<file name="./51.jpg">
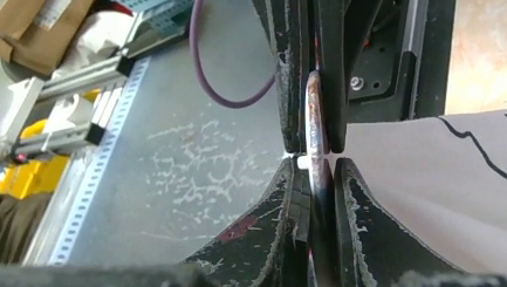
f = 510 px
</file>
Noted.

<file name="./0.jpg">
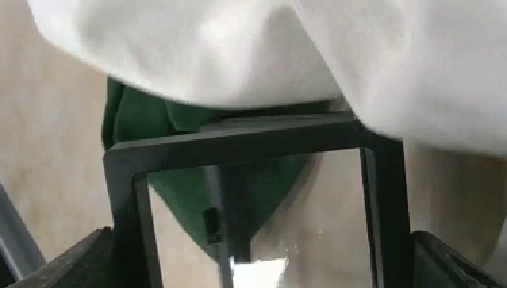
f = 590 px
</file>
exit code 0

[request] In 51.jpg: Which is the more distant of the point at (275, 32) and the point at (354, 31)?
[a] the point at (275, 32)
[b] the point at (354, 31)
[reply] [b] the point at (354, 31)
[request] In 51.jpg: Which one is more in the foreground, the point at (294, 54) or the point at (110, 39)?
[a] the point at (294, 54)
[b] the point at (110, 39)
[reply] [a] the point at (294, 54)
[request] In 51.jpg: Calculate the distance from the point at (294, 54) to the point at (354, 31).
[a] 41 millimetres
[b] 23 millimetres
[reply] [a] 41 millimetres
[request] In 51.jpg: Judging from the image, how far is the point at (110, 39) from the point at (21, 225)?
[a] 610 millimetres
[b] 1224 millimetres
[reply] [a] 610 millimetres
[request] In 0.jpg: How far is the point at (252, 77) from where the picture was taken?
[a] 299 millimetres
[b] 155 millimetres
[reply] [b] 155 millimetres
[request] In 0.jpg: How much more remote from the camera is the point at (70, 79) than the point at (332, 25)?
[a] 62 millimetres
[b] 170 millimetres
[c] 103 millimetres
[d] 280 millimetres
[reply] [b] 170 millimetres
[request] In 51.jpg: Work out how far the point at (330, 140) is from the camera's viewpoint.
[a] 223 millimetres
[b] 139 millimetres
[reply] [b] 139 millimetres
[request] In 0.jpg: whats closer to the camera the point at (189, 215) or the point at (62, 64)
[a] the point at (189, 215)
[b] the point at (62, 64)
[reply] [a] the point at (189, 215)
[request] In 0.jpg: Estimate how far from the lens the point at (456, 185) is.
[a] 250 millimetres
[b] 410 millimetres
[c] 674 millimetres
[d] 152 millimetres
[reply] [d] 152 millimetres
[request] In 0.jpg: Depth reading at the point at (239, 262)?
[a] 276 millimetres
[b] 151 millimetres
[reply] [b] 151 millimetres
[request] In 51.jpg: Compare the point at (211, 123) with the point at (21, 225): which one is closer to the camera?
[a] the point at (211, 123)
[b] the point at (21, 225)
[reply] [a] the point at (211, 123)
